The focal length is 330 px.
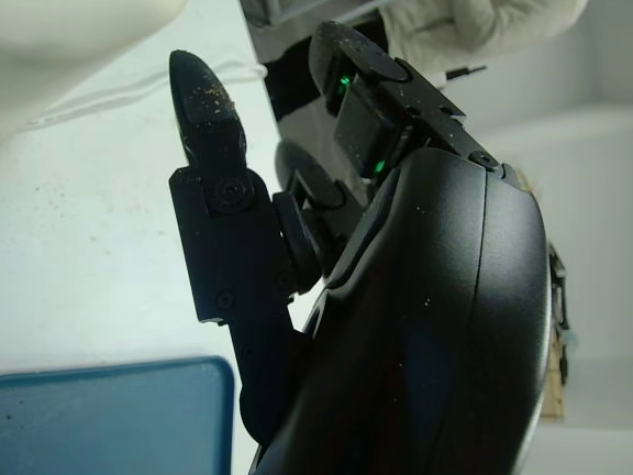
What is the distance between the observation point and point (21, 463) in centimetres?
19.1

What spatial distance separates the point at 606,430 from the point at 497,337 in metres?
3.580

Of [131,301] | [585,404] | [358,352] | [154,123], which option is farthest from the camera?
[585,404]

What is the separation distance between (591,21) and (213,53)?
372.5cm

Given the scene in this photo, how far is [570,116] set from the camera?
9.192 ft

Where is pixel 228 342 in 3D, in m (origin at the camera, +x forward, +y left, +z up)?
(0.375, 0.100, -0.118)

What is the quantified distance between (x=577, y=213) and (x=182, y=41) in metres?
3.465

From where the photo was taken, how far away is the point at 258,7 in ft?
6.409

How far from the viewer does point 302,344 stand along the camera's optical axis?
0.236 feet

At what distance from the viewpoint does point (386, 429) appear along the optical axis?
57 millimetres

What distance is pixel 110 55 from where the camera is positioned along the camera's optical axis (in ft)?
0.387

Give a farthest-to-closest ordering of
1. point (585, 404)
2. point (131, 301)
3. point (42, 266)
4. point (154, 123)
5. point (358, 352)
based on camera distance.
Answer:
point (585, 404) → point (154, 123) → point (131, 301) → point (42, 266) → point (358, 352)

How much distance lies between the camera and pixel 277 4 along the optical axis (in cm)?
195.8

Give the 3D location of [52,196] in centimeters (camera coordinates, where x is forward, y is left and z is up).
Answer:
(22.8, 18.7, 2.9)

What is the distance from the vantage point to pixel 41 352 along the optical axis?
0.695 ft

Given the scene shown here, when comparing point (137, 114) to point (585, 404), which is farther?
point (585, 404)

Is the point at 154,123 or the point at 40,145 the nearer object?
the point at 40,145

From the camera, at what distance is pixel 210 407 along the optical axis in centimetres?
32.9

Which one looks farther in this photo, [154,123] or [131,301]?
[154,123]

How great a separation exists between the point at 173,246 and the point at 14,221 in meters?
0.127

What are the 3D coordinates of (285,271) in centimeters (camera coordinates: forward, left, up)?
(7.7, 0.7, -0.8)

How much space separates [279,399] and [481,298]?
0.045 meters

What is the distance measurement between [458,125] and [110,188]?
0.902 ft
